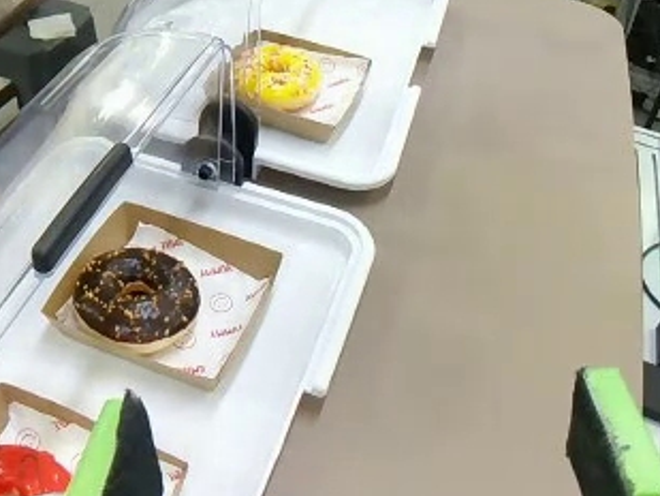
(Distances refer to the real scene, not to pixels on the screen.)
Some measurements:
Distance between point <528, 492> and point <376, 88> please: 18.1 inches
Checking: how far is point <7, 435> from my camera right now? 18.9 inches
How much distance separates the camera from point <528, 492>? 20.7 inches
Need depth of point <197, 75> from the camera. 19.7 inches
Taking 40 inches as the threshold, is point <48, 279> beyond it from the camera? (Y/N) N
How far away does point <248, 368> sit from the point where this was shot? 21.8 inches
